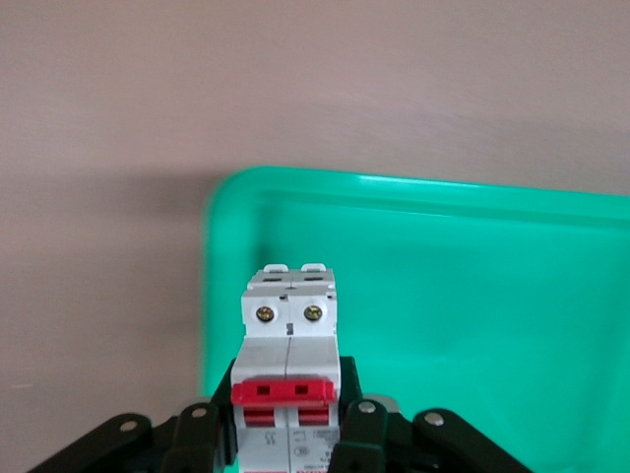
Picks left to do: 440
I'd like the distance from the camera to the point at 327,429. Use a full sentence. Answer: The range from the camera to the point at 327,429 is 129 millimetres.
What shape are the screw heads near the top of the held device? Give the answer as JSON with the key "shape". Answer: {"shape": "round"}
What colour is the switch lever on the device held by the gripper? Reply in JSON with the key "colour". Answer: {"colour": "red"}
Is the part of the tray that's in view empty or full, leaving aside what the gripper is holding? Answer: The visible part of the tray is empty.
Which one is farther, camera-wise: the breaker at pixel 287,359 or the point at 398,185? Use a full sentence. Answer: Between the breaker at pixel 287,359 and the point at 398,185, the greater distance from the camera belongs to the point at 398,185.
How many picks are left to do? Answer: 440 picks
